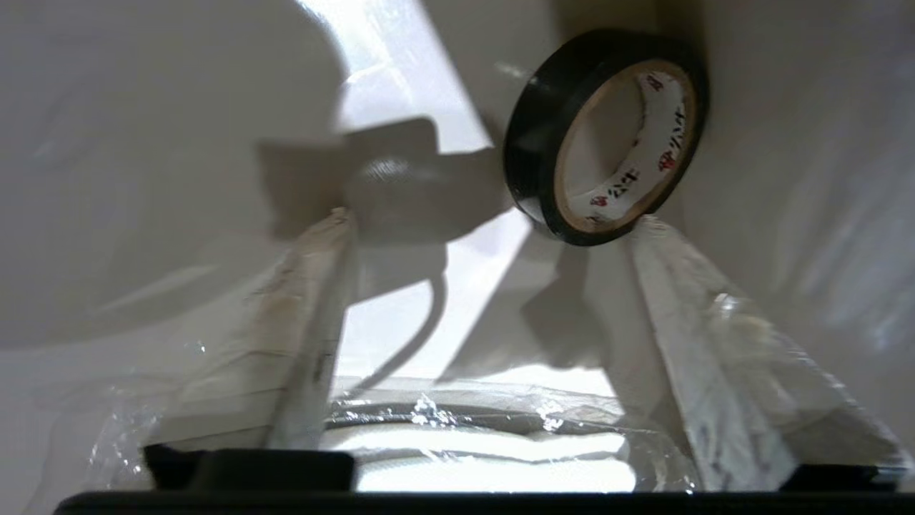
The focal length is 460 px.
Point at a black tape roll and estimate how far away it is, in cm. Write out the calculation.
Location: (608, 56)
Edge pixels: (553, 232), (651, 36)
Size in pixels = sqrt((651 - 553)^2 + (232 - 36)^2) = 219 px
Actual size: about 6.0 cm
Depth = focal length * actual size / size in pixels = 460 * 6.0 / 219 = 12.6 cm
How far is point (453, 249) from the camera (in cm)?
15.3
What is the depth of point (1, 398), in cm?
11.1
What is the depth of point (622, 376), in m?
0.243
